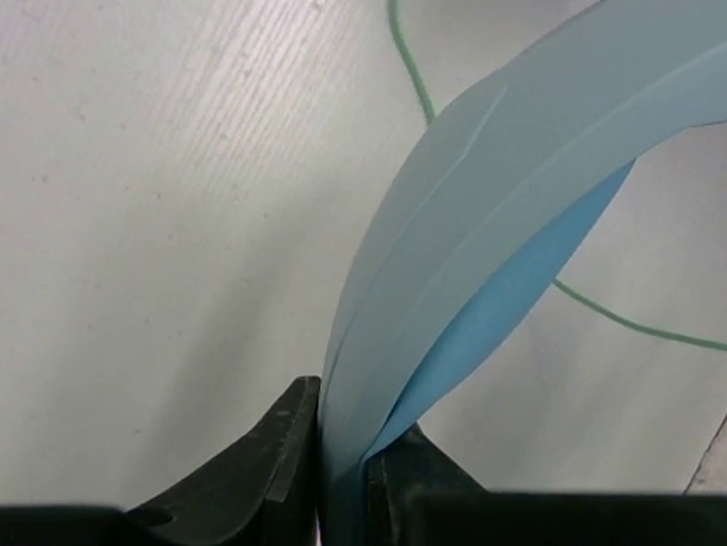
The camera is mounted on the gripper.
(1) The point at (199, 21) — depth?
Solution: 33.5 cm
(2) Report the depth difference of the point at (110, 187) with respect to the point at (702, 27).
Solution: 25.2 cm
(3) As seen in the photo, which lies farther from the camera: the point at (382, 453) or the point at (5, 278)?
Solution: the point at (5, 278)
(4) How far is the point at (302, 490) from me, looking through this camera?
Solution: 10.3 cm
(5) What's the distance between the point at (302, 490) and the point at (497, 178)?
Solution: 5.6 cm
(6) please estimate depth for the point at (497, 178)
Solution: 8.8 cm
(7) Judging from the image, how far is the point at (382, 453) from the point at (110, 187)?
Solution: 27.8 cm
